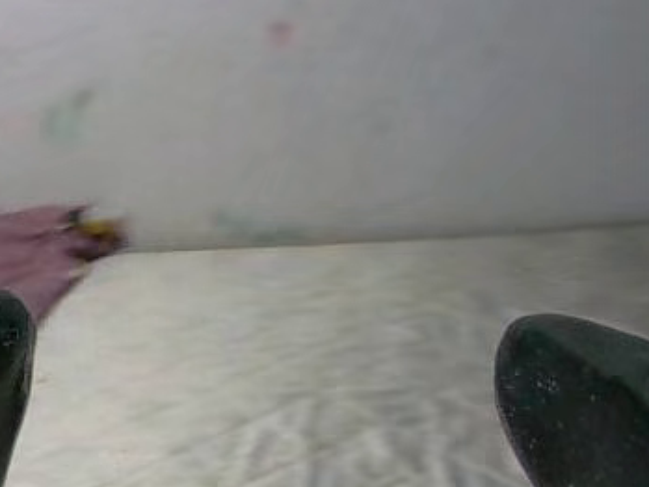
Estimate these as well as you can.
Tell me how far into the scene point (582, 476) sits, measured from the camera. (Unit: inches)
3.4 in.

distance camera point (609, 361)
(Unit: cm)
8.8 cm.

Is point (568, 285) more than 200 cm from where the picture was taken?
No.

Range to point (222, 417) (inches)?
33.8 in.

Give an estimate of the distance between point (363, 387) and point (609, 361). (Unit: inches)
32.9 in.

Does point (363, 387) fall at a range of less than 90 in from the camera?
Yes.

